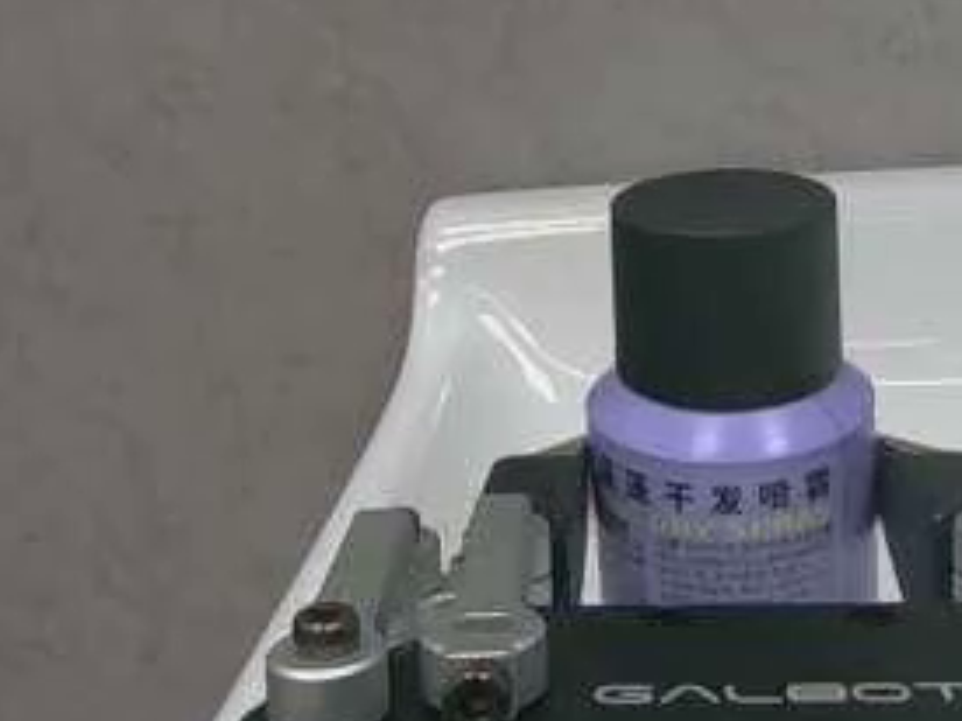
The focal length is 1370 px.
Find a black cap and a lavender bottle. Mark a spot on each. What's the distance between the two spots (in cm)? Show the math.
Black cap: at (725, 253), depth ≈ 18.7 cm
Lavender bottle: at (725, 411), depth ≈ 19.1 cm
Offset in the image plane ≈ 2.2 cm
Depth offset = 19.1 − 18.7 = 0.4 cm
Total distance = √(offset in the image plane² + depth offset²) = √(2.2² + 0.4²) = 2.2 cm
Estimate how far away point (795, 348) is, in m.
0.192
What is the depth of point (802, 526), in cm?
19.1
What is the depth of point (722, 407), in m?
0.191
